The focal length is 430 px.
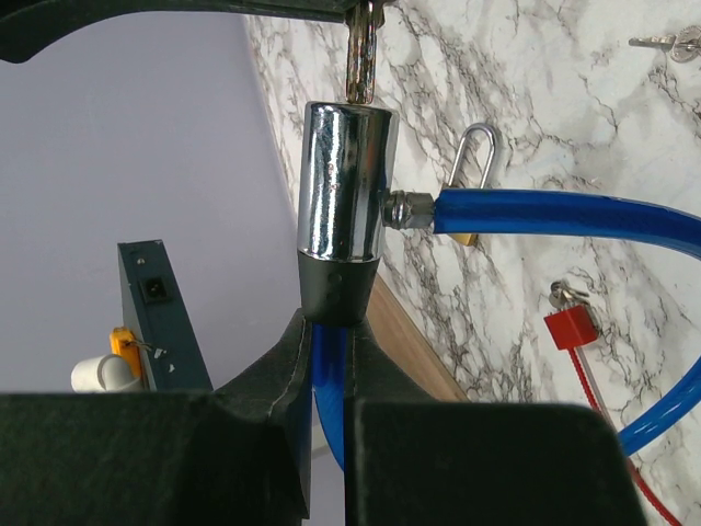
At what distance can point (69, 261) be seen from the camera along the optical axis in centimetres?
62.2

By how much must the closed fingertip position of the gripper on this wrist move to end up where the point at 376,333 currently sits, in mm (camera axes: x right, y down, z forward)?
(38, 73, 455)

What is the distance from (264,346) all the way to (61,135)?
0.46 m

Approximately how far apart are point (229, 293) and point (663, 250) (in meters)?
0.61

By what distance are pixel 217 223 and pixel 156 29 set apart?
0.37 meters

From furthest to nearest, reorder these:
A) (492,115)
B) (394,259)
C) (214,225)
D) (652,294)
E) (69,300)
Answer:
(214,225) → (69,300) → (394,259) → (492,115) → (652,294)

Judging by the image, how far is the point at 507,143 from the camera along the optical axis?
0.39 metres

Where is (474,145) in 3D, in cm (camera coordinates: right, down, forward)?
(11.9, -12.0, 41.9)

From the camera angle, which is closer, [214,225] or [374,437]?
[374,437]

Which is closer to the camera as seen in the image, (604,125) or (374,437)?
(374,437)

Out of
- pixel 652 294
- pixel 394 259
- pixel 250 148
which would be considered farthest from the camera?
pixel 250 148

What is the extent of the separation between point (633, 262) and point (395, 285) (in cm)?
29.7

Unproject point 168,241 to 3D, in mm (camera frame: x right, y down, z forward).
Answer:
(-302, -43, 697)

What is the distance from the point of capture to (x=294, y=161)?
762 millimetres

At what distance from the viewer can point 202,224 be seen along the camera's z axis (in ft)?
2.40

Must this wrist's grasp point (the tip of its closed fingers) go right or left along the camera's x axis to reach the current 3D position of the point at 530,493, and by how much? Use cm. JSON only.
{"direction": "right", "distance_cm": 1.9}

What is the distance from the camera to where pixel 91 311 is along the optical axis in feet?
2.04

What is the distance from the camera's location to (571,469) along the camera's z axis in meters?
0.03

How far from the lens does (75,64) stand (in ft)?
2.24

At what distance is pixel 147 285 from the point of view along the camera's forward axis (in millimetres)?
411

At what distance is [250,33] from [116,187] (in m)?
0.40

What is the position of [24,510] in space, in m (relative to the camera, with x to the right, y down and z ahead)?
(-0.022, 0.017, 0.029)

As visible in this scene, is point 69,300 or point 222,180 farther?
point 222,180

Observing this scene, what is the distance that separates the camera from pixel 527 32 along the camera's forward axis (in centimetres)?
35.3

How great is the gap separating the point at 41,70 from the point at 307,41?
413 millimetres

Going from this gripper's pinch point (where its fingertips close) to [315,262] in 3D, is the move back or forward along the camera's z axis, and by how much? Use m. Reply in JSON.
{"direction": "back", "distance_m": 0.035}

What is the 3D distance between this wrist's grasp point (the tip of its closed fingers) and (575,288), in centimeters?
28.2
